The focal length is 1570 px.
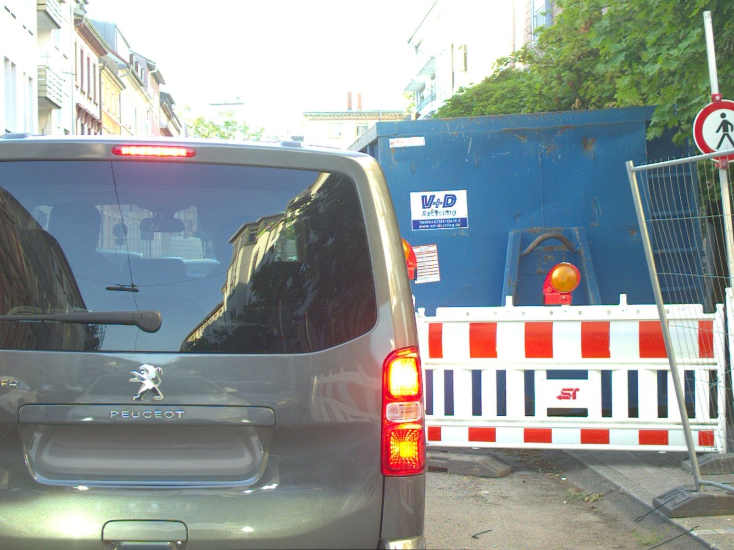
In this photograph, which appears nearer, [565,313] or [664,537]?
[664,537]

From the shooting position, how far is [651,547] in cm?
846

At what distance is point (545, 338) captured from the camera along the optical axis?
1089 centimetres

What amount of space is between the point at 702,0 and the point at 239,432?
7283 mm

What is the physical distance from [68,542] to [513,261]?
7964 millimetres

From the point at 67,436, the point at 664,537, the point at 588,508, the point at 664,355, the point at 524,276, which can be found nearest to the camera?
the point at 67,436

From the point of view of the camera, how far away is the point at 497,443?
36.0ft

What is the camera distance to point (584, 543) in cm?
858

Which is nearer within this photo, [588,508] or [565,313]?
[588,508]

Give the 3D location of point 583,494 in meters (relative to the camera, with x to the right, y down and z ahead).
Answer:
(1.43, 1.43, 10.38)

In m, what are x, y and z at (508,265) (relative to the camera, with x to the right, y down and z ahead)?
(1.11, -0.08, 12.36)

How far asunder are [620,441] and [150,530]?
638 centimetres

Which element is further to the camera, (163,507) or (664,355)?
(664,355)

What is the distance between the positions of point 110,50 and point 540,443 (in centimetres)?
6000

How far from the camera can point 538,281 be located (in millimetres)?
12369

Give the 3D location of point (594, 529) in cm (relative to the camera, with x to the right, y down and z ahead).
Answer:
(130, 144, 901)

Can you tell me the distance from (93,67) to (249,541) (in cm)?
5911

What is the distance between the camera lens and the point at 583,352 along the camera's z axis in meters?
10.8

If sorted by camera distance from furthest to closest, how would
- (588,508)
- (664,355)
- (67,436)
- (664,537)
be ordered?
(664,355) → (588,508) → (664,537) → (67,436)

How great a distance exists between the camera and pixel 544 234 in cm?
1236

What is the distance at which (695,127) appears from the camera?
40.2ft

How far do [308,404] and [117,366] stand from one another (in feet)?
1.95

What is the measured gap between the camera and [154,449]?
4781 mm
